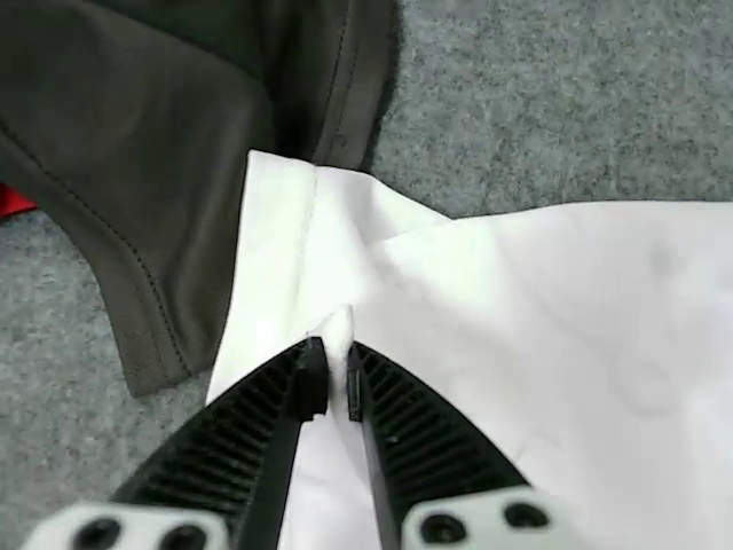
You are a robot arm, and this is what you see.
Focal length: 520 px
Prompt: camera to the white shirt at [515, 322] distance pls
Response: 159 millimeters

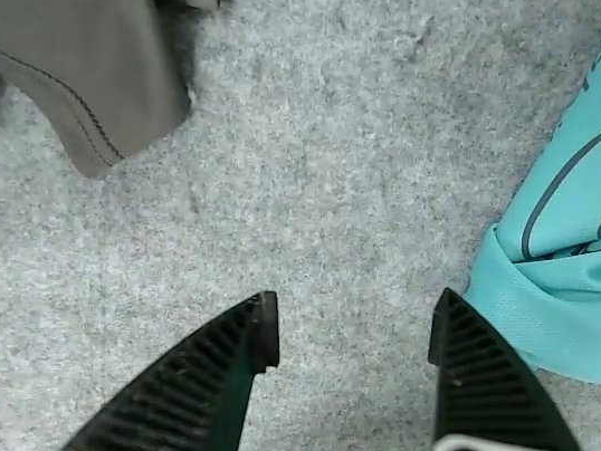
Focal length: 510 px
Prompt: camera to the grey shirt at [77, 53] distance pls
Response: 186 millimeters

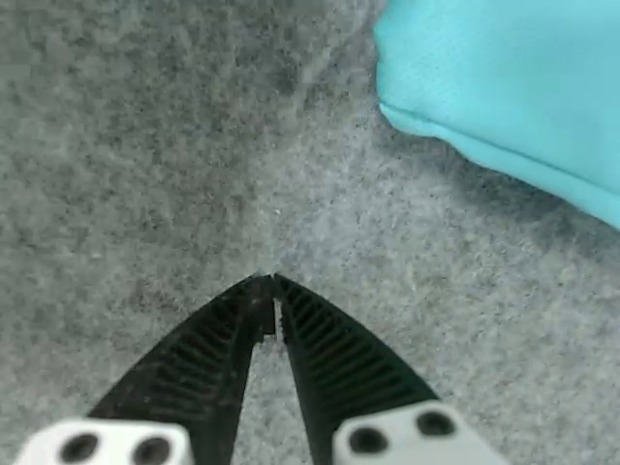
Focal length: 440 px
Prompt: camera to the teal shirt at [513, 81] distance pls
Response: 102 millimeters

